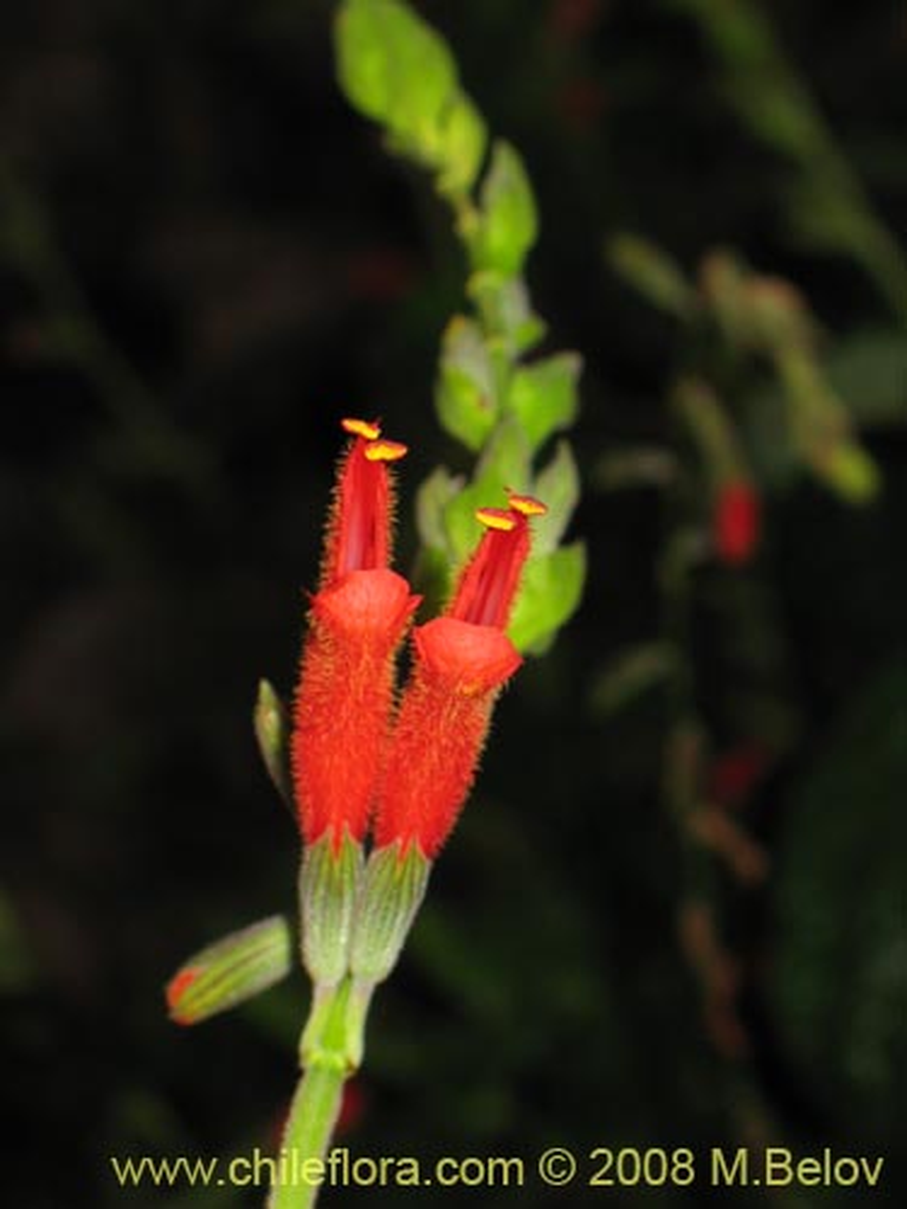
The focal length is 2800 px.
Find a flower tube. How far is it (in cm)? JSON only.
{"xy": [349, 646], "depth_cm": 16.1}
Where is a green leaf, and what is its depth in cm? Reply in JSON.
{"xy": [487, 487], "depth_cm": 16.7}
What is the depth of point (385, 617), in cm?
15.7
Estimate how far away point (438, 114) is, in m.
0.188
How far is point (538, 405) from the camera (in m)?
0.178
